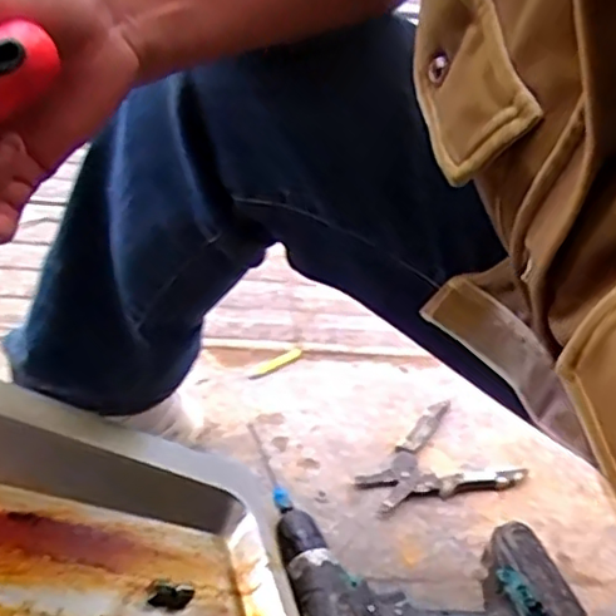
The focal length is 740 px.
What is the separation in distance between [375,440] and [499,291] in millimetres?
388

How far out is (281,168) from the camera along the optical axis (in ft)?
1.373

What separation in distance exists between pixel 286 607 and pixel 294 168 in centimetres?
31.2

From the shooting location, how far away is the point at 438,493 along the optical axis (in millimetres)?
728

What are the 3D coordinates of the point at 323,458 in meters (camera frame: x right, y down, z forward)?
(0.015, 0.152, 0.747)

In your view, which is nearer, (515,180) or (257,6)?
(515,180)

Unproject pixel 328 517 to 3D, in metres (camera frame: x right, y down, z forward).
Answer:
(0.018, 0.199, 0.700)

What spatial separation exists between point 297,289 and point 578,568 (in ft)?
1.492

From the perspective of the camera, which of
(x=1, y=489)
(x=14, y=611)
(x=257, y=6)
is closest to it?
(x=257, y=6)

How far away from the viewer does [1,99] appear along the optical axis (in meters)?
0.246

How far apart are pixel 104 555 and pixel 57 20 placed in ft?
1.161

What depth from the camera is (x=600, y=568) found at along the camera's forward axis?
0.689 meters

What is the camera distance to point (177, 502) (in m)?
0.549

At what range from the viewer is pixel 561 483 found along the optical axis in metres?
0.765

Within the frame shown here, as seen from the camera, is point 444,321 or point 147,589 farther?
point 147,589

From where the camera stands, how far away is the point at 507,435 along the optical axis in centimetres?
80.2

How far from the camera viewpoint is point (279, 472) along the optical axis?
724mm

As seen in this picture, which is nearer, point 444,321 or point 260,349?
point 444,321

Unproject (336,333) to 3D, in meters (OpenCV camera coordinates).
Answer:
(0.034, 0.031, 0.907)

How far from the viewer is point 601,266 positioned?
23.2cm

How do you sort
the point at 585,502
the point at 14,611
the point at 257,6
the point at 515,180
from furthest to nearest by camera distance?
1. the point at 585,502
2. the point at 14,611
3. the point at 257,6
4. the point at 515,180

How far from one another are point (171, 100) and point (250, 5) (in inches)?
3.32

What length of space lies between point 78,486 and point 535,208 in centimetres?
37.4
